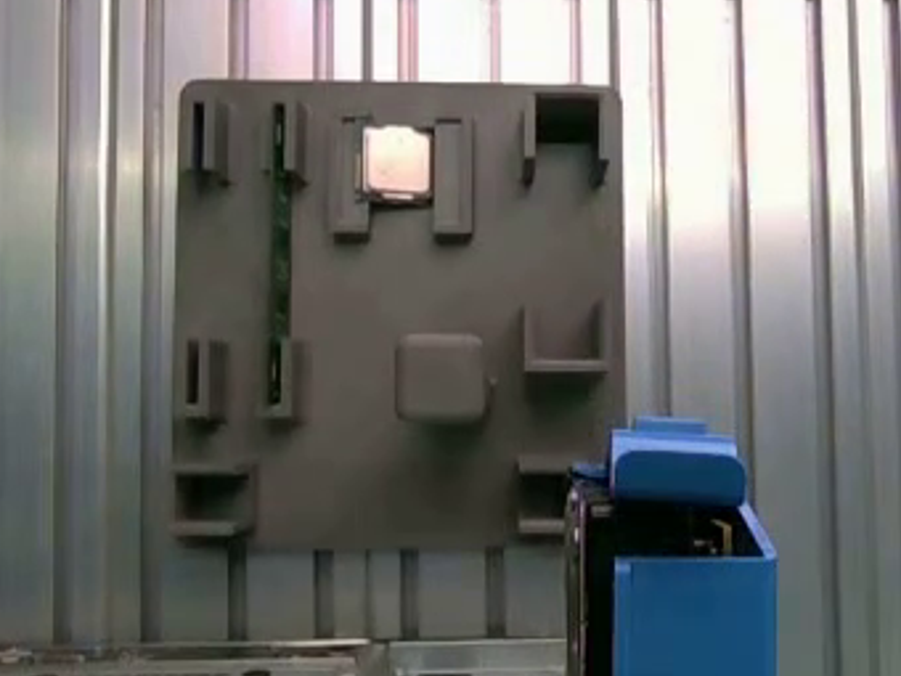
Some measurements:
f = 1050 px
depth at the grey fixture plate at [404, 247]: 19.1 in
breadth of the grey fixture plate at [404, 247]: 8.0 in
